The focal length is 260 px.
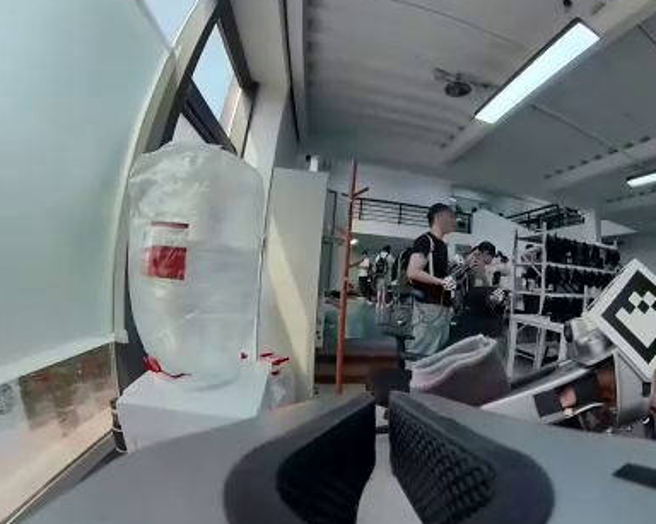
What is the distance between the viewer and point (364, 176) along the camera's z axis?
362.5cm

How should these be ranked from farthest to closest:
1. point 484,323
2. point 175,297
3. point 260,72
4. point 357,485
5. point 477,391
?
1. point 260,72
2. point 484,323
3. point 175,297
4. point 477,391
5. point 357,485

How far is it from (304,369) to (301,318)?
0.391 meters

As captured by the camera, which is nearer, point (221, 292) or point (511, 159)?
point (221, 292)

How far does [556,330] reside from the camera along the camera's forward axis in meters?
1.749

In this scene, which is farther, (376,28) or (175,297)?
(376,28)

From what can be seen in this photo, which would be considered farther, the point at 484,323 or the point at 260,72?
the point at 260,72

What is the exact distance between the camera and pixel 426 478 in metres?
0.073

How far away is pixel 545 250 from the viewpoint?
2.549 meters

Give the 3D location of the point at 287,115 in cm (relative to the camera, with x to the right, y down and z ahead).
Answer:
(-39.4, -131.1, 216.8)

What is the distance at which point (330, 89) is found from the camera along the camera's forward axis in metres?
2.252

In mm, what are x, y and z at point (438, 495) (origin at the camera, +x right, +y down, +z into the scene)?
(34, 81, 65)

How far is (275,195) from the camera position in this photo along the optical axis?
188.6 cm

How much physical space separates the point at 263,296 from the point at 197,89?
1.341m

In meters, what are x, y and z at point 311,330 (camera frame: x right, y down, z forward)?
(-0.126, 0.500, 1.876)

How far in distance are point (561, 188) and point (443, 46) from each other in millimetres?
2950

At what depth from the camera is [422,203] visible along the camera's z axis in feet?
11.867

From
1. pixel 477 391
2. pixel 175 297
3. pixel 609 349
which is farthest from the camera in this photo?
pixel 175 297

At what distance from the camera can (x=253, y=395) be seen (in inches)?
19.58

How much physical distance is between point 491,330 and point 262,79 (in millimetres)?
2478

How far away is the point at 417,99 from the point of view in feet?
7.085

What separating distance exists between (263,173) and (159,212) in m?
1.578

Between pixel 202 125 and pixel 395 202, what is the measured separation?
9.445 ft
